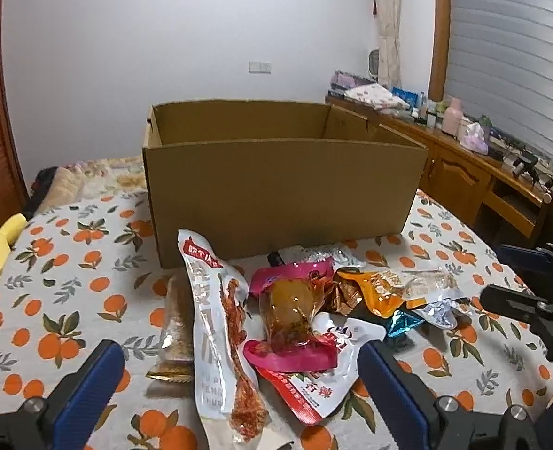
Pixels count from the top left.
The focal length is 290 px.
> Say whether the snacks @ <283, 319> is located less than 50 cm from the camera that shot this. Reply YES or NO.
YES
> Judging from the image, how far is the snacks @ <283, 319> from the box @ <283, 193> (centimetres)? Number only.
12.0
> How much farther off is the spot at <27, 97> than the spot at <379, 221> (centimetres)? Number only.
96.6
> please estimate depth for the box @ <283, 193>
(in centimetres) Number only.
26.5
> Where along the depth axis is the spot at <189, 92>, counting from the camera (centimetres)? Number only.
186.0
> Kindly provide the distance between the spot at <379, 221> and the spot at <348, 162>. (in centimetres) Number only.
10.5
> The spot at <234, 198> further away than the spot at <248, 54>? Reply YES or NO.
NO
